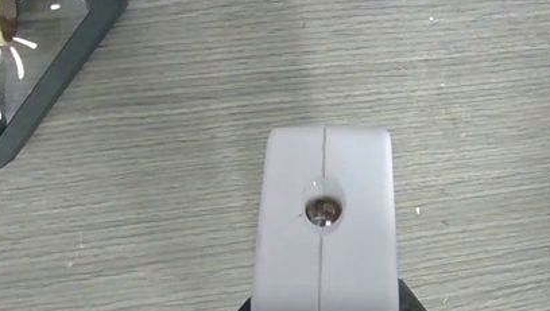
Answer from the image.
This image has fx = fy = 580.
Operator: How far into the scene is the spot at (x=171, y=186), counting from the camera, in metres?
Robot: Somewhere near 0.230 m.
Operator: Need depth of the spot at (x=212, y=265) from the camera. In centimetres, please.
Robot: Looks like 24.2 cm.
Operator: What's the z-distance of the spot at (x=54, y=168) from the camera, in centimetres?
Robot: Close to 22.4 cm.
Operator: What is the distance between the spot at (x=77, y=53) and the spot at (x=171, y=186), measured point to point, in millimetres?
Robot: ~61 mm
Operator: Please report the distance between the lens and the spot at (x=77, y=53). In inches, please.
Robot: It's roughly 7.6 in from the lens.
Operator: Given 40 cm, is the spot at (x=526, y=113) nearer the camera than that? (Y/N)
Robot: Y
